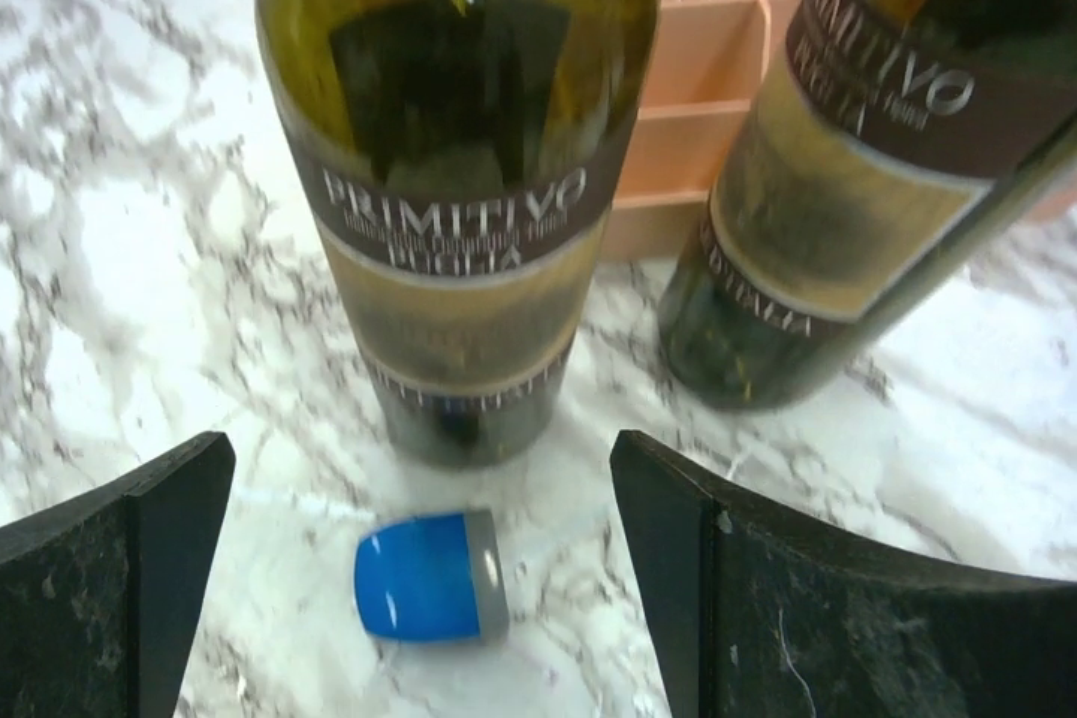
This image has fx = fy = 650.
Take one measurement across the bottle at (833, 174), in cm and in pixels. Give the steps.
Real size: about 6.6 cm
Edges: (741, 131), (980, 244)
Size in the image = sqrt((980 - 741)^2 + (244 - 131)^2) = 264 px
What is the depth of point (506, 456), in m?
0.254
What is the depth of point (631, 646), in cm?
23.4
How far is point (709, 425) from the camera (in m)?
0.270
